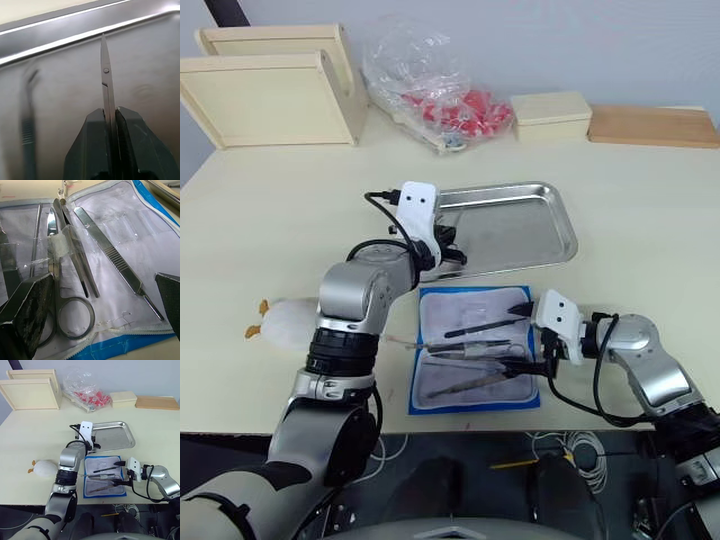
Tell me the distance from the viewpoint to the tray clamped thin scissors seen at 106,75. I need it in millimetres.
=> 99 mm
How far back from the lens is point 106,22 (millimetres)?
=> 204 mm
Camera distance of point 61,31 (millimetres)?
=> 189 mm
At what distance from the camera does point 91,27 appear (millimetres)?
=> 197 mm
Give me the depth of point 126,14. I need it in millimetres.
=> 214 mm
is point 95,38 further away than 100 mm from cam
=> yes
What's the depth to point 174,7 (millimetres)?
=> 235 mm
How far does the camera sit from point 46,102 (millimetres)?
=> 156 mm
